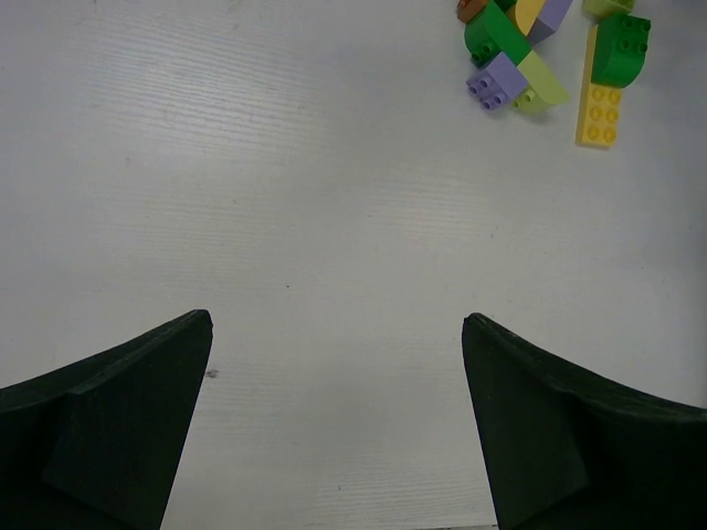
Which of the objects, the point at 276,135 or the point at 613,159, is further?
the point at 613,159

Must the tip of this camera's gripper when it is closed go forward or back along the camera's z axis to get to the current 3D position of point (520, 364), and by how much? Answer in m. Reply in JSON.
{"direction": "back", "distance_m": 0.053}

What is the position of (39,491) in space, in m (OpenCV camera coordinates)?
(-0.050, 0.036, 0.069)

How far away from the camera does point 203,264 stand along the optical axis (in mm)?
313

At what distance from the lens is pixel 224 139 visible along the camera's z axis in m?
0.307

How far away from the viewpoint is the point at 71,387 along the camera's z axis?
82 mm

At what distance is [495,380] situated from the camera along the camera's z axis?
0.373 feet

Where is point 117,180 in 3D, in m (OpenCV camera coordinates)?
(-0.160, -0.063, 0.296)

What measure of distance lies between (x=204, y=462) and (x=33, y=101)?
280 millimetres

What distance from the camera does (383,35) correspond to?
0.322 meters

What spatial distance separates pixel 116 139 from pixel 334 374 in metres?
0.232

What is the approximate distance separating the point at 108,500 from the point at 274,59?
0.298 metres

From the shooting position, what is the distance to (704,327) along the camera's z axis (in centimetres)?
41.2

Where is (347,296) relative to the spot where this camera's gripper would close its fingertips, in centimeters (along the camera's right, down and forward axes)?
(0.4, 0.2, 18.8)

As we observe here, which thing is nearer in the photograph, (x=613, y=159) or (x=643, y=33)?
(x=643, y=33)

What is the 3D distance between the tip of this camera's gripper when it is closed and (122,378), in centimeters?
7.2

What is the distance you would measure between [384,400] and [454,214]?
0.161 metres

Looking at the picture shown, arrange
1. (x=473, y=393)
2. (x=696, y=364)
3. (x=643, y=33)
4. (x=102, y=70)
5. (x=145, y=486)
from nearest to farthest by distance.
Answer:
(x=145, y=486), (x=473, y=393), (x=102, y=70), (x=643, y=33), (x=696, y=364)

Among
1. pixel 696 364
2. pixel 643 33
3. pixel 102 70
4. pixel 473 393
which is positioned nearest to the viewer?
pixel 473 393

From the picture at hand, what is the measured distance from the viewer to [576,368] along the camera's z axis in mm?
95

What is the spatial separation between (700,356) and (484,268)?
0.251 metres

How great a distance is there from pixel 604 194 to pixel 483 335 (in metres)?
0.322

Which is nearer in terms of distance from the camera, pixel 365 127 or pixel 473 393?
pixel 473 393

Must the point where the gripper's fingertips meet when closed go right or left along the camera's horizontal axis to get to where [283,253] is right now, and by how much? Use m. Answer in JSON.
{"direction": "left", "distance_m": 0.044}

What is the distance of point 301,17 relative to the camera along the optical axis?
1.014 feet

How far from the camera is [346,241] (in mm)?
332

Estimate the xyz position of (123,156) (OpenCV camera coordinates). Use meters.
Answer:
(-0.156, -0.079, 0.295)
